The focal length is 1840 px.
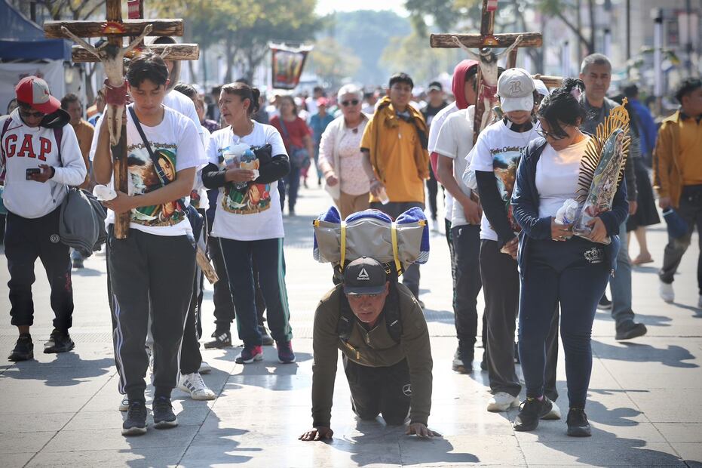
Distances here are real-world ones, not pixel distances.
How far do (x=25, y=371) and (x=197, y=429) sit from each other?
284cm

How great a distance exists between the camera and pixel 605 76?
44.2 feet

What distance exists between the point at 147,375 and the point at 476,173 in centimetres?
310

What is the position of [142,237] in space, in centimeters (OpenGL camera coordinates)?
(-111, -2, -984)

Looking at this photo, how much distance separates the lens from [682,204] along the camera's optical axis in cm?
1631

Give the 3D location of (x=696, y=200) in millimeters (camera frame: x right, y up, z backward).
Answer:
(3039, 295, -16163)

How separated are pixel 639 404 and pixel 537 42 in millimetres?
2577

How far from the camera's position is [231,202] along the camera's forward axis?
12.7 metres

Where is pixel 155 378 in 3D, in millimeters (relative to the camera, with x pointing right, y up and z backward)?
(-1085, -803, -10208)

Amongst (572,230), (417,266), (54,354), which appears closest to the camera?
(572,230)

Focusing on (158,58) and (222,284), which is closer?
(158,58)

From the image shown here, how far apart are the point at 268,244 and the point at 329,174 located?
4.09 meters

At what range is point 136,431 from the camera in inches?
386

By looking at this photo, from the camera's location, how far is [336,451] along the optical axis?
30.2 feet

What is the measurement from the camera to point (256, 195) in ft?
41.5

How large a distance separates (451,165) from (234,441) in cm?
316

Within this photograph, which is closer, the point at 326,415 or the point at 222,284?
the point at 326,415

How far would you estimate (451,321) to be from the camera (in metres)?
15.4

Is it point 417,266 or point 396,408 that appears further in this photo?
point 417,266

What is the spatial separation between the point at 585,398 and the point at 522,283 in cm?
71

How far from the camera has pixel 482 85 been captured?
11.8 meters

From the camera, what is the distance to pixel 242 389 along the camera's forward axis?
11606 millimetres

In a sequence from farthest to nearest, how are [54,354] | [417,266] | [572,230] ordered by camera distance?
[417,266], [54,354], [572,230]
